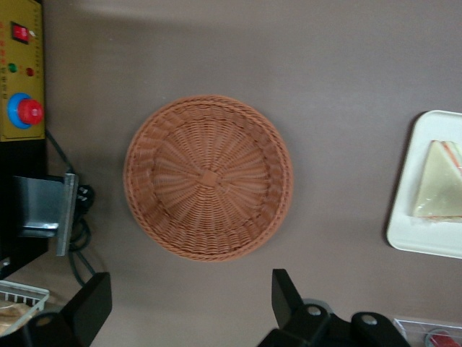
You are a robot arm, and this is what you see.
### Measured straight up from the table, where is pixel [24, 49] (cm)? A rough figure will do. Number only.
6

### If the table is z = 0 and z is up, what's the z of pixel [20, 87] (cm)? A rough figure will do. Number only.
7

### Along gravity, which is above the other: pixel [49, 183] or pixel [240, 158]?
pixel [49, 183]

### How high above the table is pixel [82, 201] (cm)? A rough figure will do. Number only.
3

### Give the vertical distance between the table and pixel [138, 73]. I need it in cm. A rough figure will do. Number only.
0

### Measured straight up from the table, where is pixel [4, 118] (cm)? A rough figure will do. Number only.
11

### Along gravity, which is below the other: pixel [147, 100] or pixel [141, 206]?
pixel [147, 100]

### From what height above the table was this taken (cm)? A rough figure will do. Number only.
53

